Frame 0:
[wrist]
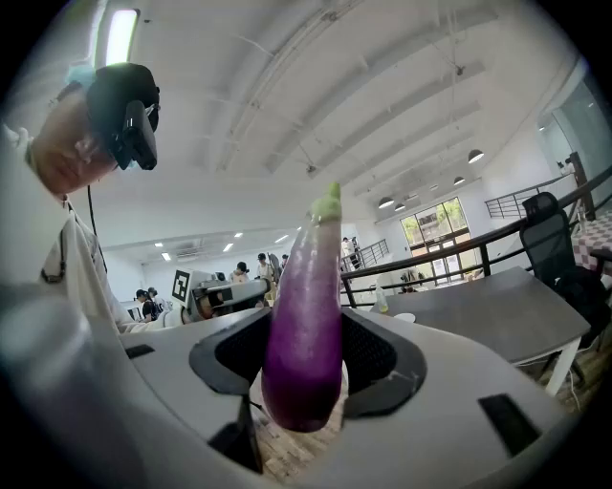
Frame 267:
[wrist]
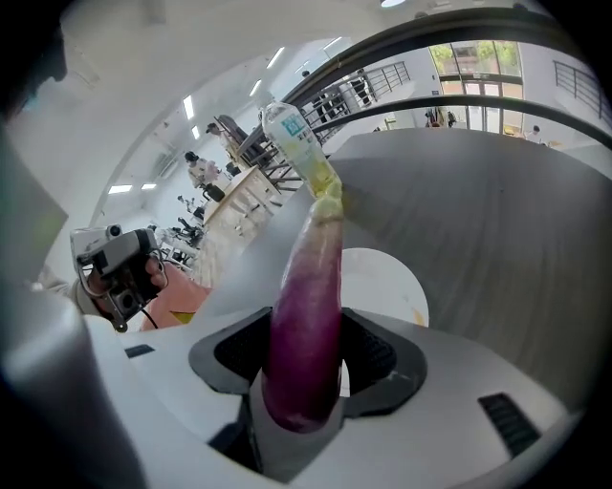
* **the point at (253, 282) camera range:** 1 ft
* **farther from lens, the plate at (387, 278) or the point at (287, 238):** the point at (287, 238)
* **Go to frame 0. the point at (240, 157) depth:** 9 ft
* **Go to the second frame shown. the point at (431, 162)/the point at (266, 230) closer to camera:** the point at (431, 162)
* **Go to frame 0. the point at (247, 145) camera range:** 8 ft
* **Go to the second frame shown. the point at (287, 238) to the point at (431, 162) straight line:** 1 ft
